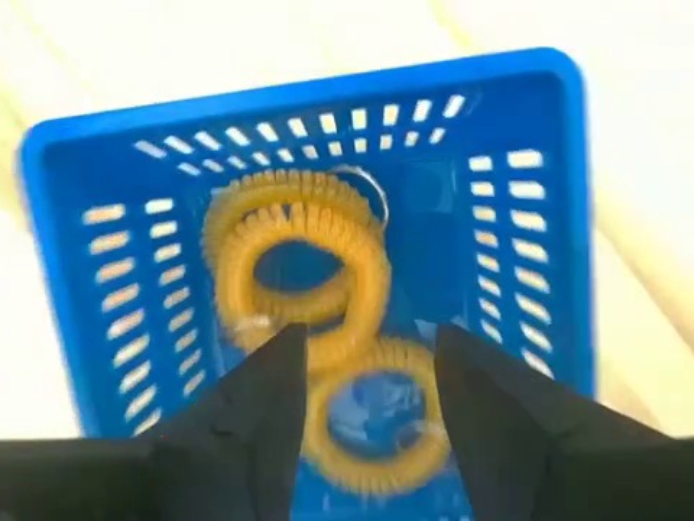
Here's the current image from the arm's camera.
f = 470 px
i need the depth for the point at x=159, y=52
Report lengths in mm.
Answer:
approximately 142 mm
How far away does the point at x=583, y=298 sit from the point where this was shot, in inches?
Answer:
approximately 3.7 in
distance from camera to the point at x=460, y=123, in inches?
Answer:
approximately 4.5 in
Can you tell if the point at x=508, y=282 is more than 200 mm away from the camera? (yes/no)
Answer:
no
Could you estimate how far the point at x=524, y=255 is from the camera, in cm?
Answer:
approximately 11.2 cm
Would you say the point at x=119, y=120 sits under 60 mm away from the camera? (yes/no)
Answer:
no
